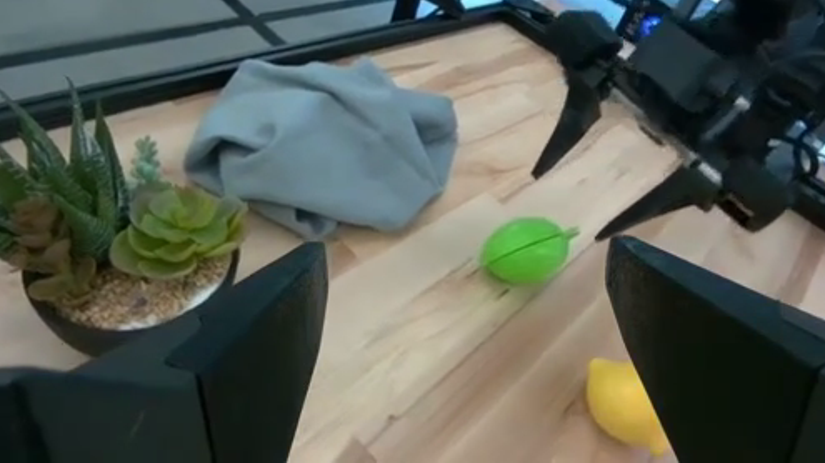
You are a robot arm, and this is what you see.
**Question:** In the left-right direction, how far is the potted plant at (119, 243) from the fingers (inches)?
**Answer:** 6.2 to the left

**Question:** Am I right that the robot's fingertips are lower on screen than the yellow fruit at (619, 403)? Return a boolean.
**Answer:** false

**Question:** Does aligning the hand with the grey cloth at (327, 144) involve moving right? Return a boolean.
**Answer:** false

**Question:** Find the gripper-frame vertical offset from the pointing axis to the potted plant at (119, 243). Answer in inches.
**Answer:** 2.8 down

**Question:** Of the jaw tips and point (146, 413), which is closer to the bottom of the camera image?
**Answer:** point (146, 413)

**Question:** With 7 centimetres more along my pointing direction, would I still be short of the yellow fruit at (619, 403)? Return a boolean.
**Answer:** true

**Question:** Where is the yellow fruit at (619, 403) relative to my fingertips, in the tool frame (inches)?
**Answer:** 4.5 to the right, then 7.5 down, then 6.4 forward

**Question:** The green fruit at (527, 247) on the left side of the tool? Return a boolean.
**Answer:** false

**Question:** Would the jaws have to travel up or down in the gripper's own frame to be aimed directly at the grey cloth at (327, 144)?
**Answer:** down

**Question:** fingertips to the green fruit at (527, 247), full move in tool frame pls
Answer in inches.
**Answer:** 2.8 to the right, then 5.3 down, then 10.2 forward

